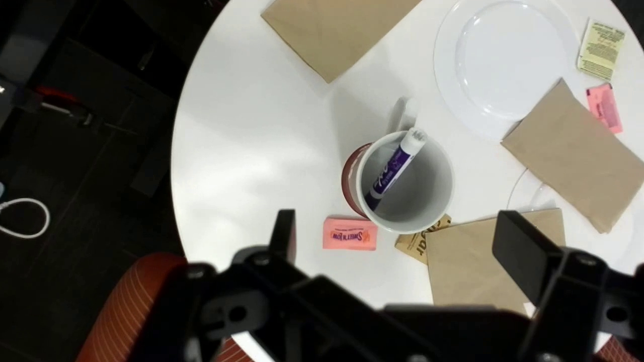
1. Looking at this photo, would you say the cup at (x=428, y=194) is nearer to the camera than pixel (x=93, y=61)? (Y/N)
Y
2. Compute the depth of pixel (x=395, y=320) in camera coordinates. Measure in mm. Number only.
84
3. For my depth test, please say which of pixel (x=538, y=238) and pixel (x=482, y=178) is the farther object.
pixel (x=482, y=178)
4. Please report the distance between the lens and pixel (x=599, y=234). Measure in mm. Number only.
476
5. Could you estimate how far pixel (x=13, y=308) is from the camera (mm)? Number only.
1081
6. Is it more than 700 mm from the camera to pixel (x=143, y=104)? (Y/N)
Y
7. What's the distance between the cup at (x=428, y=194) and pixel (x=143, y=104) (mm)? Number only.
1017
